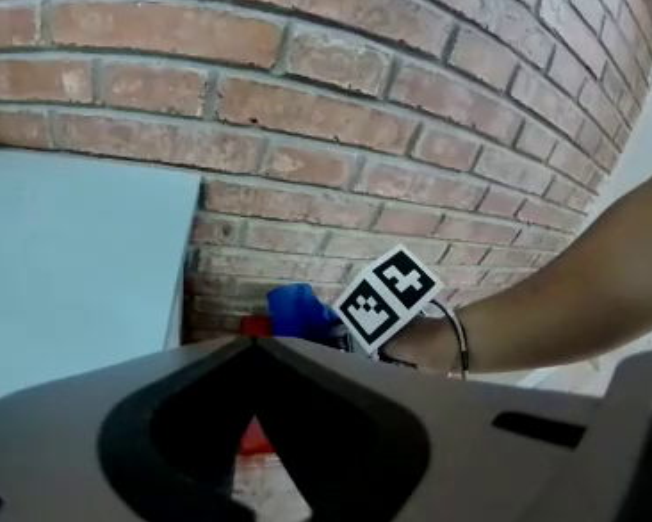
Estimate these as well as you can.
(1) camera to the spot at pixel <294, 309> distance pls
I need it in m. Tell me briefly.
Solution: Roughly 0.408 meters.
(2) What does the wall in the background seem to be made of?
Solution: The wall seems to be made of reddish bricks with mortar between them.
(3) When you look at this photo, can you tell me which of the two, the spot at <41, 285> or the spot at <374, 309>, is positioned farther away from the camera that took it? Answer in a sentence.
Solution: It would be the spot at <374, 309>.
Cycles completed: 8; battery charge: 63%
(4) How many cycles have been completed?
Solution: 8 cycles have been completed.
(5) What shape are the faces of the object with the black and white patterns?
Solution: Its patterned faces are roughly square.
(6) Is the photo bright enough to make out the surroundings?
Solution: Yes, the scene is lit well enough to see the surroundings clearly.
